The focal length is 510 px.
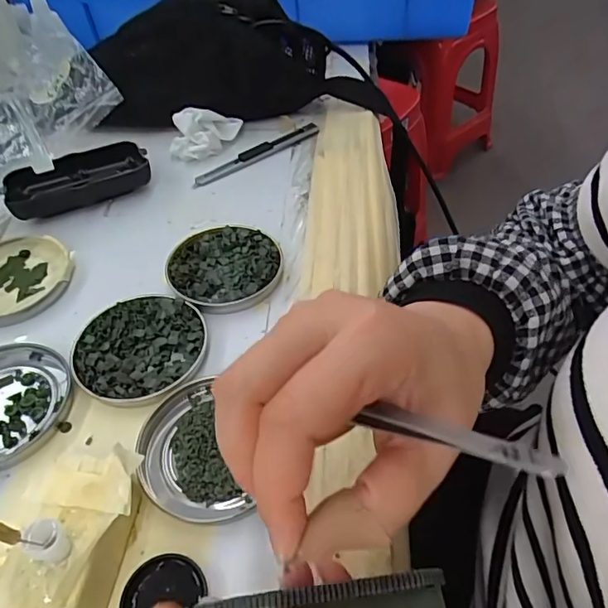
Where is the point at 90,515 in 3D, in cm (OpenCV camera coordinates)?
(-9.0, 8.9, 21.4)

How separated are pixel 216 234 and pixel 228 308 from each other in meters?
0.070

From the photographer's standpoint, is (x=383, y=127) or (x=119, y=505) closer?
(x=119, y=505)

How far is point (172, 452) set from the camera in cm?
26.6

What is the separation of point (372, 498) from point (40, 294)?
28.4 centimetres

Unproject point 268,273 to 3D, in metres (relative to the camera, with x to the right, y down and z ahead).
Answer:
(-0.024, -0.020, 0.341)

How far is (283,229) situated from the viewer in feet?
1.279

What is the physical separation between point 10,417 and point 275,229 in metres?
0.215

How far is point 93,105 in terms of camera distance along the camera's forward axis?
1.501ft

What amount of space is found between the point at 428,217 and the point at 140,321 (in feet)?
3.465

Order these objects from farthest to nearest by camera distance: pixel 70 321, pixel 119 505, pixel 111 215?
pixel 111 215 → pixel 70 321 → pixel 119 505

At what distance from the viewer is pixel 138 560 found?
23.2cm

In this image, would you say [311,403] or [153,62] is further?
[153,62]

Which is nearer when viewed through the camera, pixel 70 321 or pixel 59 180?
pixel 70 321

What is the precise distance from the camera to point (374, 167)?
0.436 m

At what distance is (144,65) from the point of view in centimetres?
50.3

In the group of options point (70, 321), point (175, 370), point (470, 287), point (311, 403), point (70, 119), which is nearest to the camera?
point (311, 403)

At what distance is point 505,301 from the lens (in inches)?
9.63

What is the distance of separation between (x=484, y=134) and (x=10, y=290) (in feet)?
6.203

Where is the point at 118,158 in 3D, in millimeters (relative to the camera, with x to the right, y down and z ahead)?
(-161, -126, 438)

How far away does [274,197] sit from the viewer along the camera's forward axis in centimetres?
41.7

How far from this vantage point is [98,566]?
207 mm

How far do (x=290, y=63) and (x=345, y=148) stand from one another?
0.335 ft
